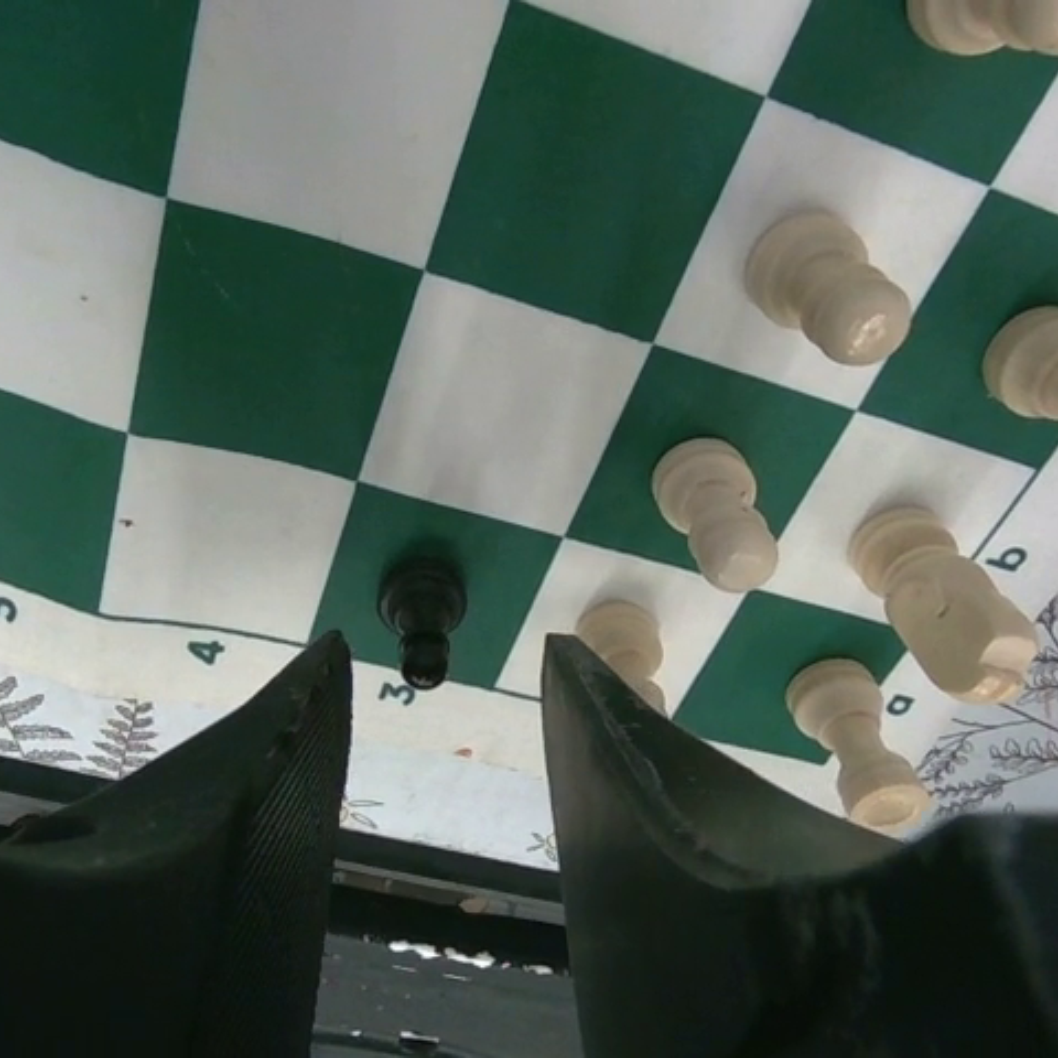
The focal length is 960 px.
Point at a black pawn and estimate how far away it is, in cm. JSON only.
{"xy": [422, 622], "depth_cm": 16.3}
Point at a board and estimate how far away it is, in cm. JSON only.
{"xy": [272, 342], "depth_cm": 14.4}
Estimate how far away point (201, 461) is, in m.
0.154
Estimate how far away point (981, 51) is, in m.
0.119
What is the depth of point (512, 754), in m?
0.196
